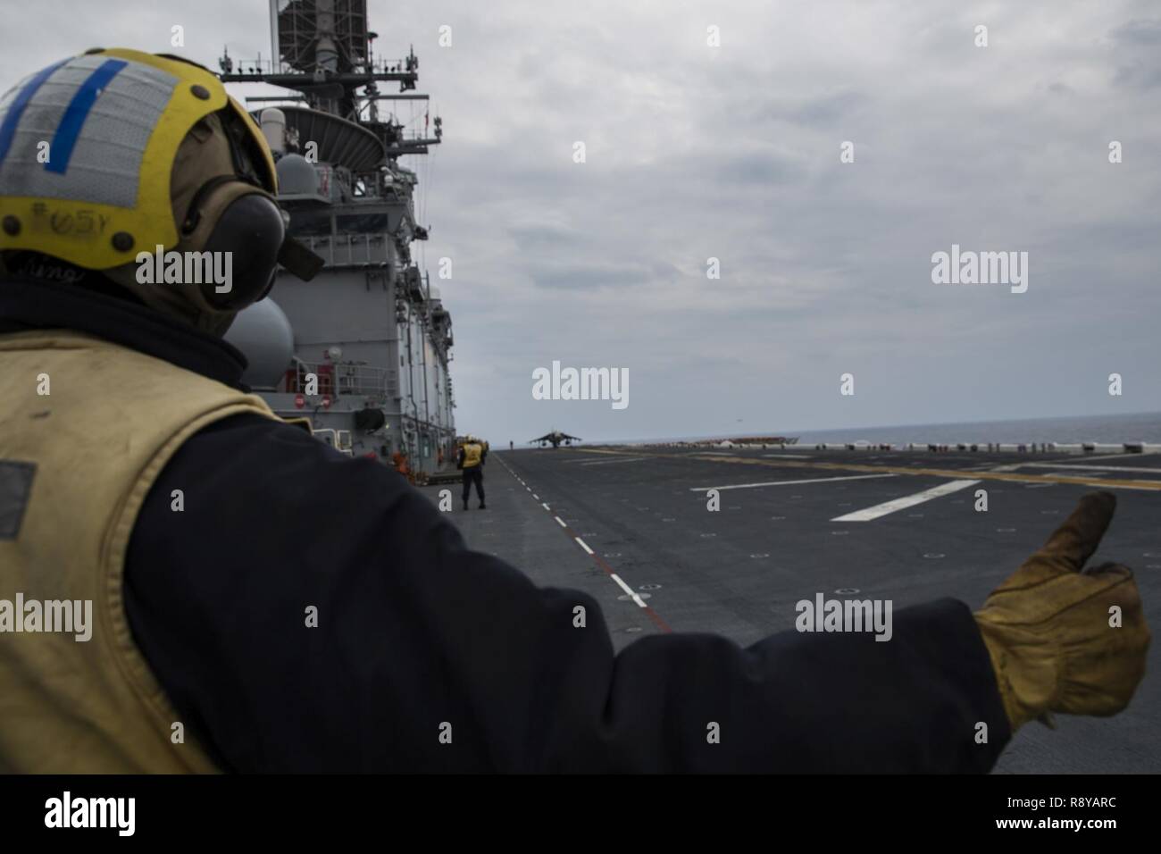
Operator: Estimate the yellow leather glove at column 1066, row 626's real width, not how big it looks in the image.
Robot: Probably around 12.4 centimetres.
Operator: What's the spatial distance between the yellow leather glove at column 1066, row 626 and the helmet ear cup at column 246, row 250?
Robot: Somewhere around 70.1 centimetres.
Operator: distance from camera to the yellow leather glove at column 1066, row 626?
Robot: Estimated at 69.5 centimetres.
